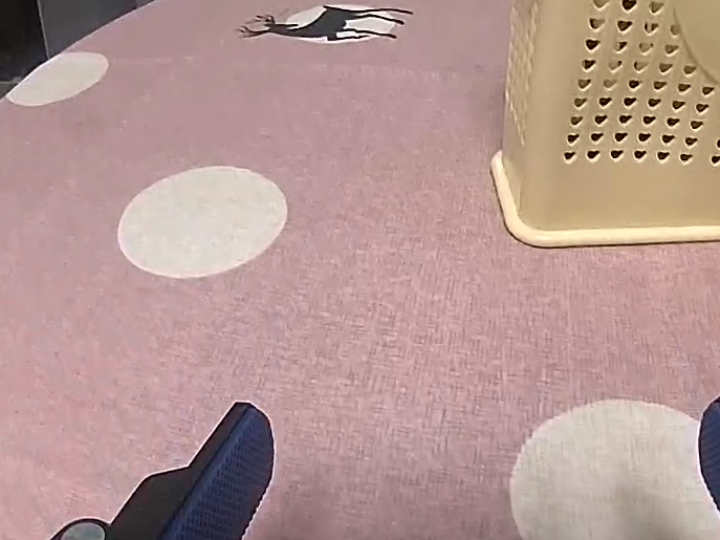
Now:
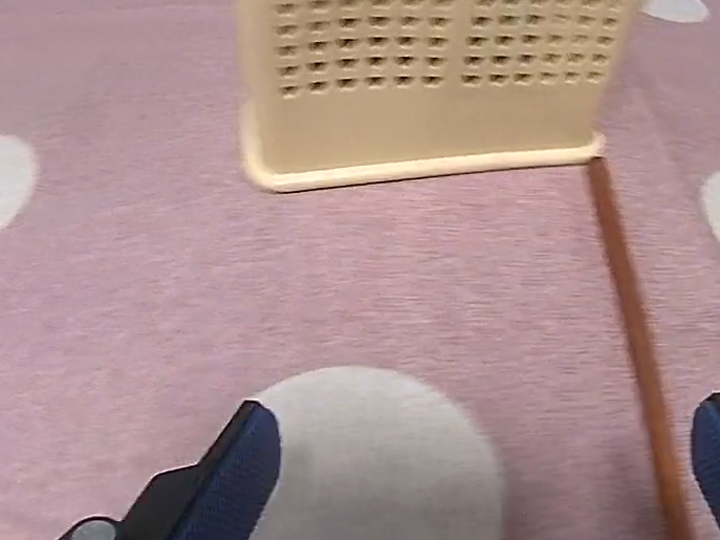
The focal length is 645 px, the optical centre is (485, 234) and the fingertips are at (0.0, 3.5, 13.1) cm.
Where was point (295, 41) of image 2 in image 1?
[585, 113]
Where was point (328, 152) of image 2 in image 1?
[590, 214]
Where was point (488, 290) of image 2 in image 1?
out of view
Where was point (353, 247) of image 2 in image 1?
[614, 300]
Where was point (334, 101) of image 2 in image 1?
[603, 169]
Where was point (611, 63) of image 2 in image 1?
out of view
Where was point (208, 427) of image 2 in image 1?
[503, 447]
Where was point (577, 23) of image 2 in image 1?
out of view
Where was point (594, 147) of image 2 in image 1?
out of view
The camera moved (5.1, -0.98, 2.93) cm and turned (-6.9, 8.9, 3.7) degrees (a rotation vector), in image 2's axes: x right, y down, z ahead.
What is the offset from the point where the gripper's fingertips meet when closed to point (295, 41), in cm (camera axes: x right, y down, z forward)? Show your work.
Same point in image 1: (585, 113)
Lens distortion: too large to triangulate
Depth by eye ≈ 17.2 cm
Right of the camera ≈ -5.4 cm
Down from the camera ≈ -5.5 cm
Offset = (right, down, depth) − fingertips = (-5.4, -5.5, 17.2) − (0.0, 3.5, 13.1) = (-5.4, -9.0, 4.1) cm
Between the fingers? no
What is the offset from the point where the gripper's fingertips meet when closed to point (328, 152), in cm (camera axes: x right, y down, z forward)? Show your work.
Same point in image 1: (590, 214)
Lens distortion: small
Corrected for the turn = (590, 214) rotated by (6.9, -8.9, -3.7) degrees = (485, 133)
Disparity in x = 485 − 328 = 157 px
Pixels from centre = 485 − 485 = 0 px
Depth = (focal length × move right − pixels from centre × move ahead) / disparity = (645 × 5.1 − 0 × 2.93) / 157 = (3289.5 − 0) / 157 = 3289.5 / 157 = 21.0 cm
Right of the camera ≈ -5.3 cm
Down from the camera ≈ -2.7 cm
Offset = (right, down, depth) − fingertips = (-5.3, -2.7, 21.0) − (0.0, 3.5, 13.1) = (-5.3, -6.2, 7.9) cm
Between the fingers? no
